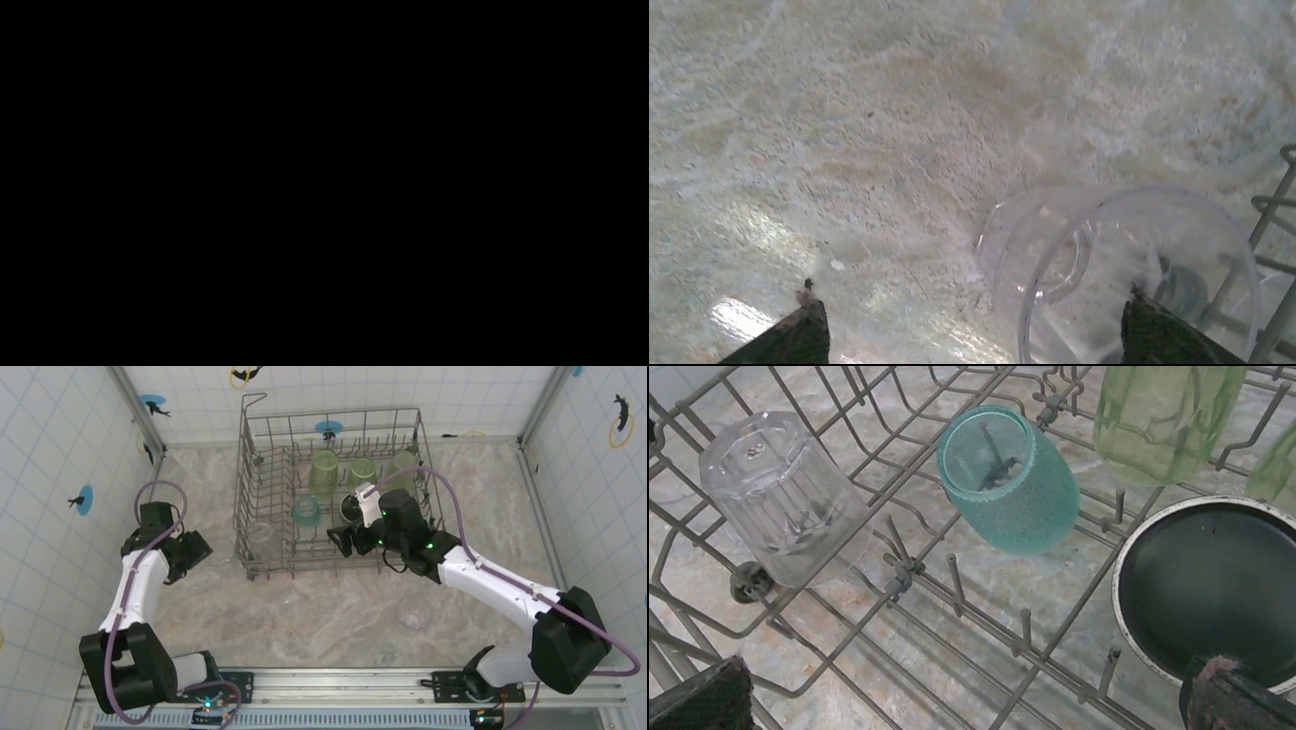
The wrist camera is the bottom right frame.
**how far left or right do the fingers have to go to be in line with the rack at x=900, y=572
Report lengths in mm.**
left: 42 millimetres

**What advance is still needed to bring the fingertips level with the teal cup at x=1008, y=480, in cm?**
15.0 centimetres

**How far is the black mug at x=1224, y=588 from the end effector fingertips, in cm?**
13.2 centimetres

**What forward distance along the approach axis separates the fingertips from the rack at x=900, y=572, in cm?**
19.0 centimetres

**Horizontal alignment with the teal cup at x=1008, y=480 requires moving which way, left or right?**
right

